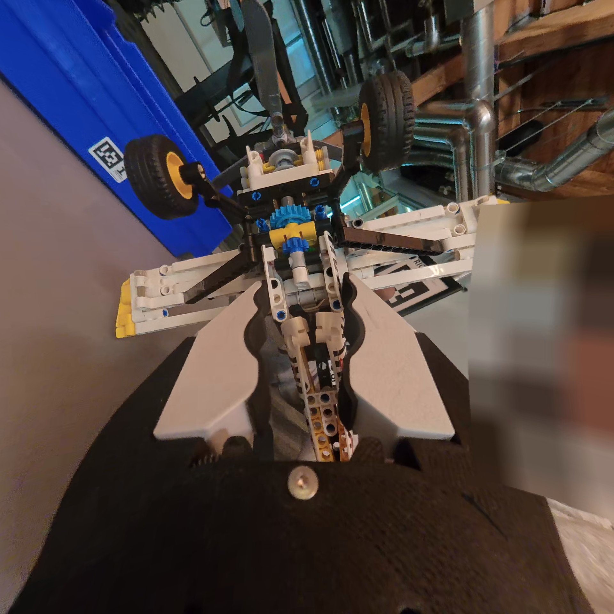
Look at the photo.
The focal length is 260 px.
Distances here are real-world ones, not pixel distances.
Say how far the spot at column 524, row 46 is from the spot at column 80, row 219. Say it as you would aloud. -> Ten feet.
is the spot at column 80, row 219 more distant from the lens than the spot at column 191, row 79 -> No.
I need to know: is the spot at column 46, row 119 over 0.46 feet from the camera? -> Yes.
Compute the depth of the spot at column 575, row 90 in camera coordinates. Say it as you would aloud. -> Seven feet.
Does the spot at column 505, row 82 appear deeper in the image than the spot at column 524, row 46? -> Yes.
